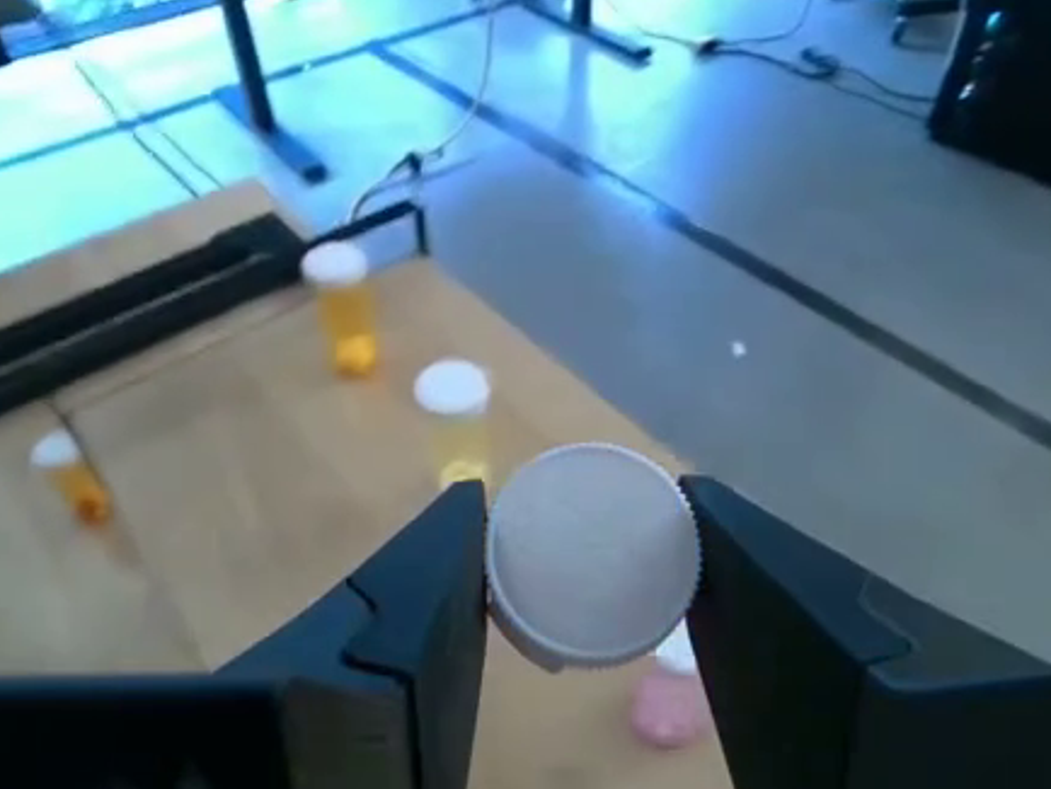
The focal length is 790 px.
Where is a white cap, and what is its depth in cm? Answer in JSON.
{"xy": [592, 555], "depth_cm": 9.3}
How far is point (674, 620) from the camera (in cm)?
9.1
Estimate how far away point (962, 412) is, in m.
1.65
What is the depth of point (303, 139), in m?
2.55
